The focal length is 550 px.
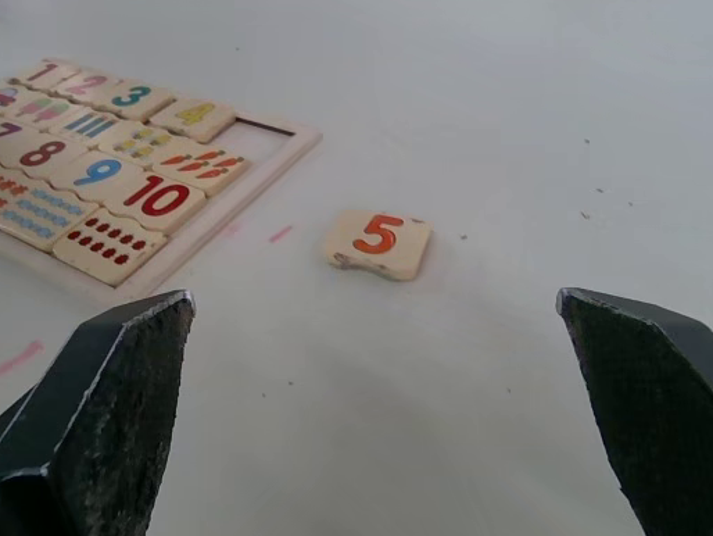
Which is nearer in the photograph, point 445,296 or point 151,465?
point 151,465

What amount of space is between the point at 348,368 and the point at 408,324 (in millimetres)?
25

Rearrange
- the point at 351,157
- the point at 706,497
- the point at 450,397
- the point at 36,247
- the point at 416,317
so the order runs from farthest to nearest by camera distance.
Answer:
the point at 351,157
the point at 36,247
the point at 416,317
the point at 450,397
the point at 706,497

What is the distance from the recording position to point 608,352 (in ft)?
0.287

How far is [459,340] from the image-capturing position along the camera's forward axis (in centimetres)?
16.6

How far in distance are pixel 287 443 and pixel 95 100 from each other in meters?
0.222

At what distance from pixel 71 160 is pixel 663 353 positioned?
0.242 m

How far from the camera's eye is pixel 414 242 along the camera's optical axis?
0.192 meters

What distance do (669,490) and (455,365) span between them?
3.47 inches

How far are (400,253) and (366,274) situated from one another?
0.53 inches

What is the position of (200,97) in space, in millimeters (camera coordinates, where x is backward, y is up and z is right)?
(-280, 89, -83)

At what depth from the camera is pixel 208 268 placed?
191mm

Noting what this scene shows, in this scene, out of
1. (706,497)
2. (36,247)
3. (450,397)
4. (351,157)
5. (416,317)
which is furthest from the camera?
(351,157)

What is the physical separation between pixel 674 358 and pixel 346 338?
4.17 inches

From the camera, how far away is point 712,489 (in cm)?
6.5

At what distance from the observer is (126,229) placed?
20.0cm

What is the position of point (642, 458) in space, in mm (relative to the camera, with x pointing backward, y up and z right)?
(-78, -27, 41)

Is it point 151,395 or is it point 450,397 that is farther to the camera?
point 450,397

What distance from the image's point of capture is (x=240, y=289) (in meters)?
0.183

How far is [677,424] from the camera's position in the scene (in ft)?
0.234

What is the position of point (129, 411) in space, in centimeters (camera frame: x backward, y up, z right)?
(-6.9, -1.9, -3.0)

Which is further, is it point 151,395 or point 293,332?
point 293,332

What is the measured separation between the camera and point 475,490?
131 millimetres
